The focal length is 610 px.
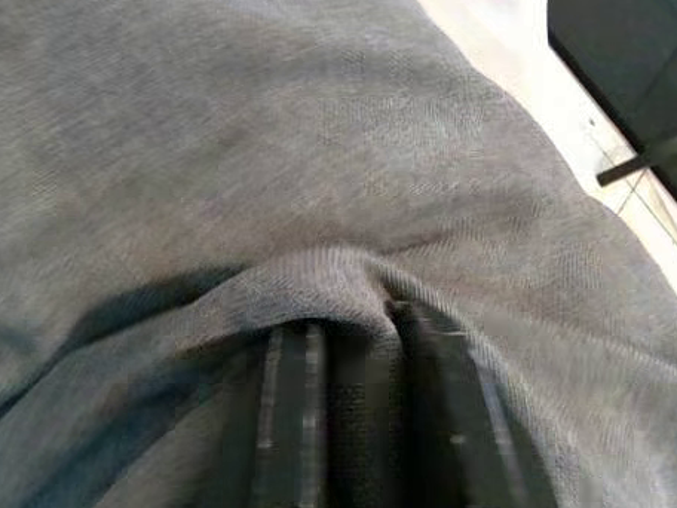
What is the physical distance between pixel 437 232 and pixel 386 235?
0.043 ft

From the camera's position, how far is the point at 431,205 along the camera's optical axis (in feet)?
0.41

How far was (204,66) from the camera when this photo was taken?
0.354ft

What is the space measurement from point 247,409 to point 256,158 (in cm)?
5.2

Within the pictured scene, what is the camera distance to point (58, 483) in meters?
0.10

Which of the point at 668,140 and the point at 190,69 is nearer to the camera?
the point at 190,69

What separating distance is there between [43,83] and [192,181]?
1.11 inches

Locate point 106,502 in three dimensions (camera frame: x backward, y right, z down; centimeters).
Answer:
(-8.1, -3.2, 3.4)

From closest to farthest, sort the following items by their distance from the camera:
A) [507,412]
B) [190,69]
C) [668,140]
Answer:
1. [507,412]
2. [190,69]
3. [668,140]

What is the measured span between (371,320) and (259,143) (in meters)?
0.04

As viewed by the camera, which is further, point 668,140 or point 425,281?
point 668,140

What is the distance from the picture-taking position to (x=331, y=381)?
0.08 m

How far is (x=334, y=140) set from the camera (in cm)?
11.9

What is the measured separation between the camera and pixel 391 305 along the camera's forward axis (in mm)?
99

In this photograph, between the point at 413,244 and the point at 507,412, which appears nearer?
the point at 507,412

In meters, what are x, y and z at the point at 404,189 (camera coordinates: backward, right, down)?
(-0.122, 0.013, -0.013)

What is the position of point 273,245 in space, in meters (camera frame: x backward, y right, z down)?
(-0.111, -0.012, -0.001)

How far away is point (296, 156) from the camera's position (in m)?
0.12

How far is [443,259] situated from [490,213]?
1.8cm

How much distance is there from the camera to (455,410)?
0.244ft

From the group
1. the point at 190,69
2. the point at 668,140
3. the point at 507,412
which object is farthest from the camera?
the point at 668,140

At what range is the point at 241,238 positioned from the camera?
0.358ft
